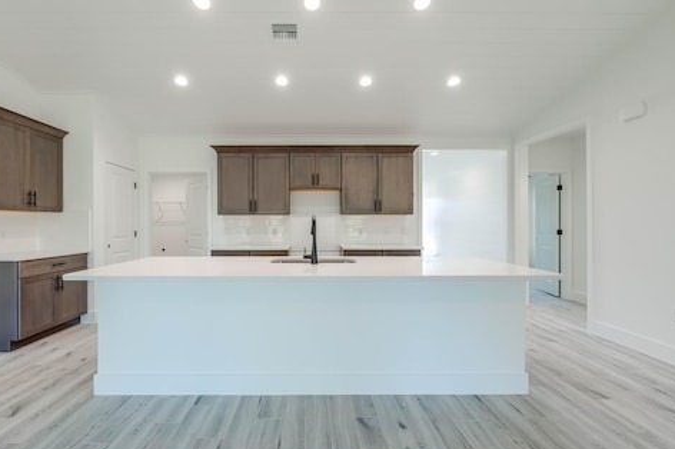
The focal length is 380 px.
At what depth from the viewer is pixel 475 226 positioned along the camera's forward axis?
6.61 metres

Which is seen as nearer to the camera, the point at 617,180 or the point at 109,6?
the point at 109,6

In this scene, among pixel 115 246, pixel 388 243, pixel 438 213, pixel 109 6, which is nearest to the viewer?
pixel 109 6

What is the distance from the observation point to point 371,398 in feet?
8.50

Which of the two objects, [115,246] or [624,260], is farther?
[115,246]

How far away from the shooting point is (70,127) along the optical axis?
4251mm

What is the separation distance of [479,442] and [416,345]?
70cm

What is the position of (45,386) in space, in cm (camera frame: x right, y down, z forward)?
(-212, 118, 256)

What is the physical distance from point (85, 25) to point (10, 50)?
1010mm

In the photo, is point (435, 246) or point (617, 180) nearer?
point (617, 180)

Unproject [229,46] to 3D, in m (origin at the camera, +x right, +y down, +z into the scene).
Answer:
(-1.09, -1.77, 3.67)

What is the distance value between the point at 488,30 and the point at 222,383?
3.79 meters

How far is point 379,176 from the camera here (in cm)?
547

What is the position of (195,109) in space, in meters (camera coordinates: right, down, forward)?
(-1.89, -1.52, 4.83)

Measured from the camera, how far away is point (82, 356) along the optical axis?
10.4 ft

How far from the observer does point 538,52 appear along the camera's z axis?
400 centimetres

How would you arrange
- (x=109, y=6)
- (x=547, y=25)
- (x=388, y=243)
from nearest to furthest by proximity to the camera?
(x=109, y=6)
(x=547, y=25)
(x=388, y=243)

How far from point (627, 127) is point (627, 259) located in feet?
4.19

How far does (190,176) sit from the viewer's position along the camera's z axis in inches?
247

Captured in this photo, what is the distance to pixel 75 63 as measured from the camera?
3748 mm

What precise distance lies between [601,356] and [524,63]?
2.95 m

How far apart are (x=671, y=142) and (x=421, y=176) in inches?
112

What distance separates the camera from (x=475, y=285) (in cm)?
272
